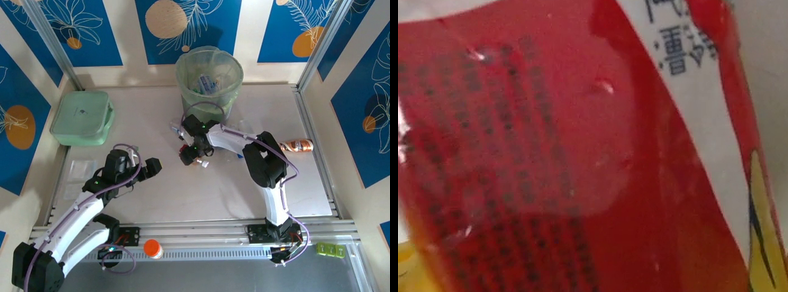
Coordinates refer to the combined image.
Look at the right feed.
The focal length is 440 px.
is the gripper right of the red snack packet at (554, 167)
yes
